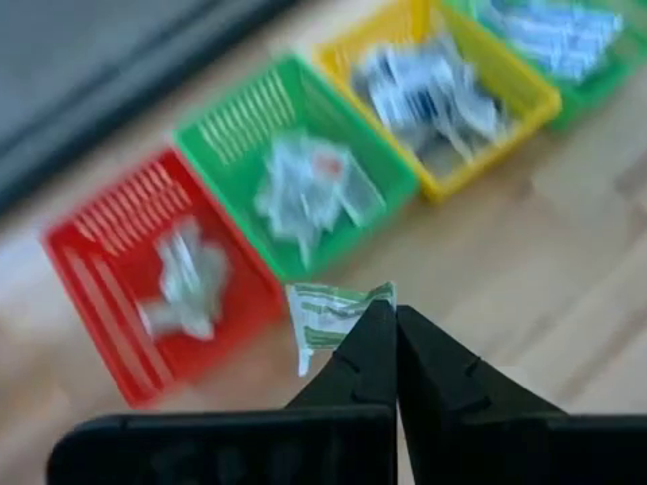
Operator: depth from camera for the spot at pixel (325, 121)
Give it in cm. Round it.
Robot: 35cm.
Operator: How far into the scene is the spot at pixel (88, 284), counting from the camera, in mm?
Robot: 318mm.
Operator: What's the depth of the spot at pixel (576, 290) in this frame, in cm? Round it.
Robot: 30cm.
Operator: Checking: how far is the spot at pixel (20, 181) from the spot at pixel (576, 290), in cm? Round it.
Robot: 46cm.
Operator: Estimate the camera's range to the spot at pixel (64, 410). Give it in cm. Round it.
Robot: 33cm.
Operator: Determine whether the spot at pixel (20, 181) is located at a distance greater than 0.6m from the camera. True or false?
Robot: False.
